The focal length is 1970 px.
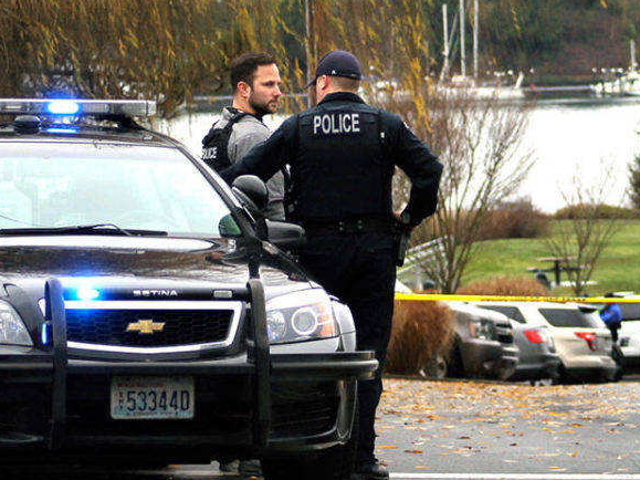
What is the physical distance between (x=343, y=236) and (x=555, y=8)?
20.6 feet

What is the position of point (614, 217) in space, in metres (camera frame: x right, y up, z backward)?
(8.66, 0.67, -57.96)

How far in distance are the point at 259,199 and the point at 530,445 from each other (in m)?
3.56

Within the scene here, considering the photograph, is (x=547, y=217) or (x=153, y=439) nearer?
(x=153, y=439)

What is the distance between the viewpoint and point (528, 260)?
61.6 m

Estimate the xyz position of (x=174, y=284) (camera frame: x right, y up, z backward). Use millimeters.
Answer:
(-526, -161, -7127)

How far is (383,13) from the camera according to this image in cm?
1355

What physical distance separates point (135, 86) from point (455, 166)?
2747 cm

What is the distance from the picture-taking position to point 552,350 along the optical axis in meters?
29.3

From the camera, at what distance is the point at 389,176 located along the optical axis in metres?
8.61

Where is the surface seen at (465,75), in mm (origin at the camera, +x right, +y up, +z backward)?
(3468, 3901, -46756)

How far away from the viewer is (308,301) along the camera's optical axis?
24.5 feet

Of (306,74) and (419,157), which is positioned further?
(306,74)

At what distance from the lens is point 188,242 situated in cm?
790

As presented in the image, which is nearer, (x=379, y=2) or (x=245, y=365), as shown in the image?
(x=245, y=365)

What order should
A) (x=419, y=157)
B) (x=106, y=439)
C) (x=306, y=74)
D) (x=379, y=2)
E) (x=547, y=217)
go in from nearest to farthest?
1. (x=106, y=439)
2. (x=419, y=157)
3. (x=379, y=2)
4. (x=306, y=74)
5. (x=547, y=217)

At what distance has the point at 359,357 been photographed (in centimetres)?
753

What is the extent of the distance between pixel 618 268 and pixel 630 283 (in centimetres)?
499

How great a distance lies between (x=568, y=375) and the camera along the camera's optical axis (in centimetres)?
3176

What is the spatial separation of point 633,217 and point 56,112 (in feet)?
209

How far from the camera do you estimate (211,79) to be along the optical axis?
2243 cm

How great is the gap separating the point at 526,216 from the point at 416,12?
175 ft

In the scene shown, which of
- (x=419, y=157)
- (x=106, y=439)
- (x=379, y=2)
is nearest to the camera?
(x=106, y=439)
